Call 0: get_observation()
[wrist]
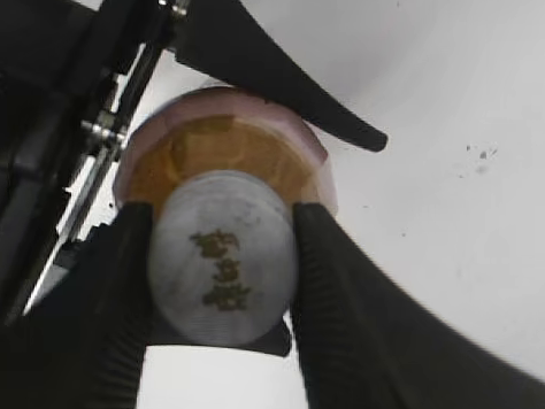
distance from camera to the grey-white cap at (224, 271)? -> about 10 centimetres
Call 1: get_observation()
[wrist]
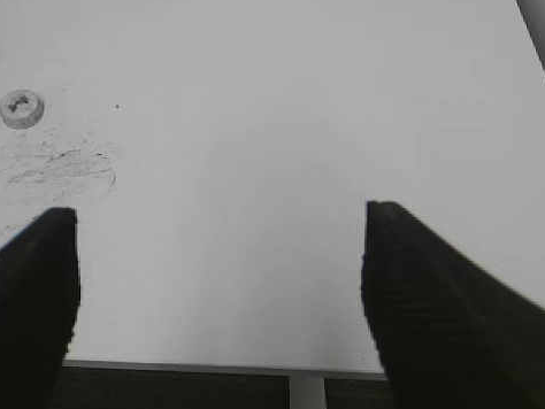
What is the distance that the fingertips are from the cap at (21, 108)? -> about 34 centimetres
